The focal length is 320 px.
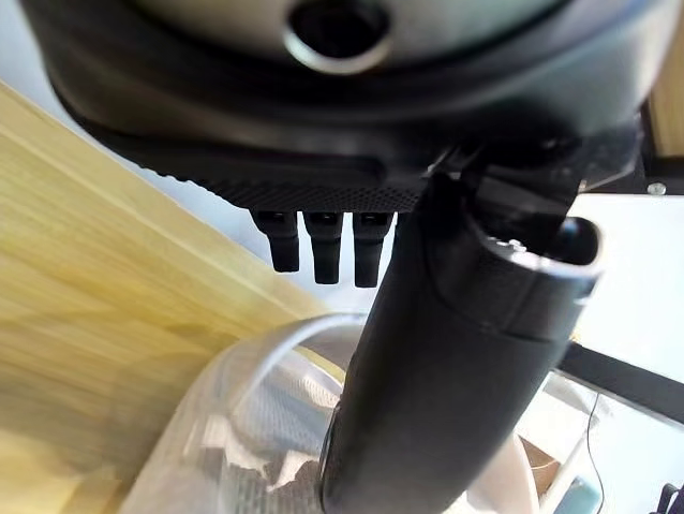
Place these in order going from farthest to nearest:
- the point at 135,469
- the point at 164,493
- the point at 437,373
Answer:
the point at 135,469 > the point at 164,493 > the point at 437,373

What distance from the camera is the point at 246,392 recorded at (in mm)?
123

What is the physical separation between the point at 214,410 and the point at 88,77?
104mm

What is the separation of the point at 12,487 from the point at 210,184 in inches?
5.61

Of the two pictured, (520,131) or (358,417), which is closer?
(520,131)

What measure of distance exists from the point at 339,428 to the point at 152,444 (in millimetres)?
117

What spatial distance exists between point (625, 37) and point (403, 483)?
0.294 ft

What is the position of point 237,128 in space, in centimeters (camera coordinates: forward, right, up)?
(5.4, -1.7, 2.1)

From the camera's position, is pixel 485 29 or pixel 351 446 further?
pixel 351 446

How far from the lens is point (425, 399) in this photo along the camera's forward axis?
6.2 centimetres

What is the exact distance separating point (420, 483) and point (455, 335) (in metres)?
0.042

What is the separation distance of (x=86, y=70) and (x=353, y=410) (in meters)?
0.077

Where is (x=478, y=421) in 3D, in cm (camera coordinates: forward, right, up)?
(6.1, 2.7, -3.2)

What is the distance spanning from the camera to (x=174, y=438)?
110 mm

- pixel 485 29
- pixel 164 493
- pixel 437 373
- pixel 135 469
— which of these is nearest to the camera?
pixel 485 29

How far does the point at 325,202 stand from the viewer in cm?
8.4

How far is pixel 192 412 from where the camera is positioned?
116mm

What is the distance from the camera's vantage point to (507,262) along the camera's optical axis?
0.153ft

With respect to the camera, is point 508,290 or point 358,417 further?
point 358,417

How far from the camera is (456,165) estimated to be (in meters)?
0.055

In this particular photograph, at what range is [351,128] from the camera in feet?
0.168

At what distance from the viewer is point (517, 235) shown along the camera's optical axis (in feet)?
0.178

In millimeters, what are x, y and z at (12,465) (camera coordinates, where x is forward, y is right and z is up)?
(120, -122, -77)
